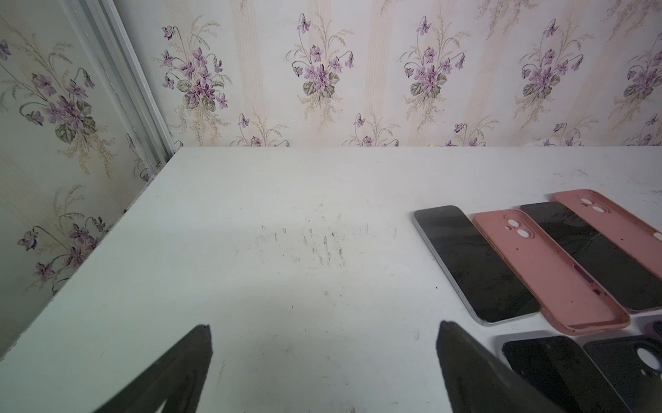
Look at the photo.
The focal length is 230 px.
[request] TCP to the bare black phone at (550, 362), side/vertical/depth components? Tell me briefly.
[reply] That's 18.3 centimetres to the right, 10.7 centimetres down and 5.2 centimetres forward.
[request] my fingertips and the pink phone case at (580, 308): how far apart? Tell me briefly.
[reply] It measures 29.2 centimetres.
